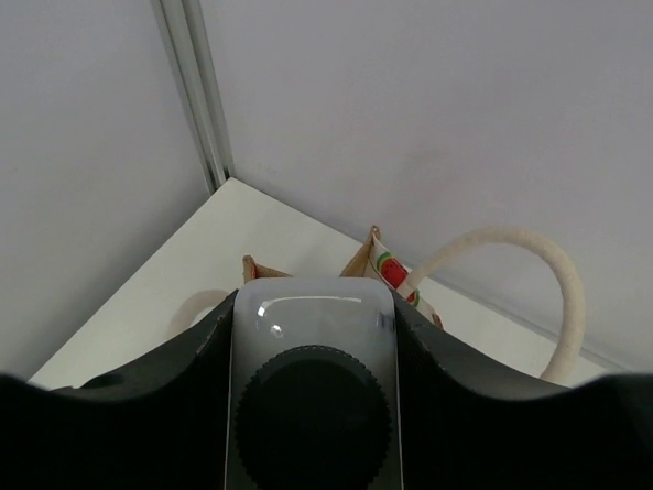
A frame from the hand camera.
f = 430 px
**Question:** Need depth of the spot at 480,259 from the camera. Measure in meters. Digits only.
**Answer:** 0.455

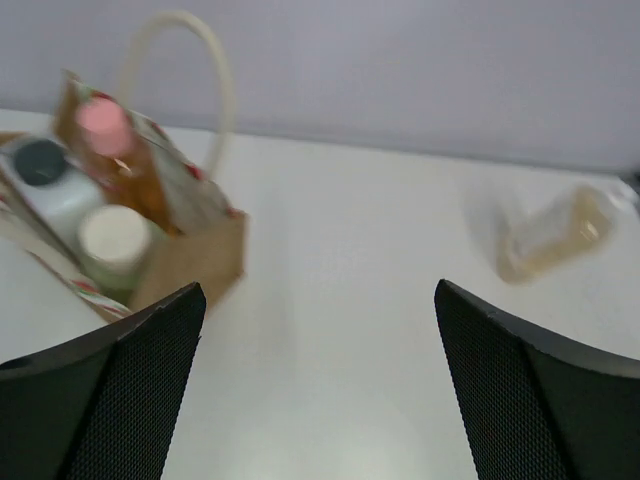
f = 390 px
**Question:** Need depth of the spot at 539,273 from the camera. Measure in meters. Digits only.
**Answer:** 0.522

